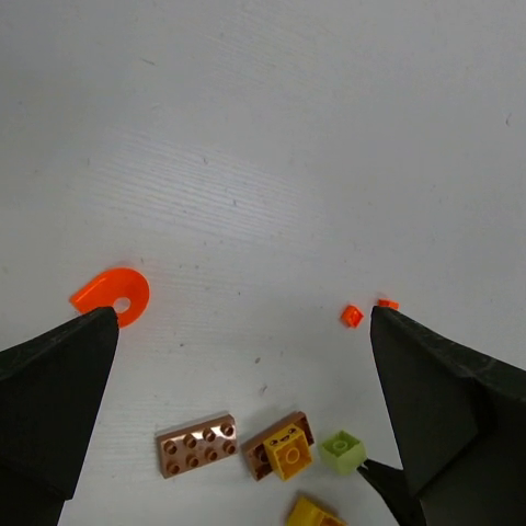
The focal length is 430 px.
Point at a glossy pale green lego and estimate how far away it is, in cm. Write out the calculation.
Pixel: (343, 452)
Endpoints: (329, 438), (357, 466)
Size in pixels = sqrt((357 - 329)^2 + (466 - 438)^2) = 40 px
Actual size ≈ 3.5 cm
Distance from the camera = focal length * actual size / size in pixels = 430 * 3.5 / 40 = 37.6 cm
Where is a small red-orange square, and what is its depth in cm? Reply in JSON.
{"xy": [353, 317], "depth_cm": 40.9}
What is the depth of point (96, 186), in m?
0.304
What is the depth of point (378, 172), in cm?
42.7
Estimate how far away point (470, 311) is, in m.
0.504
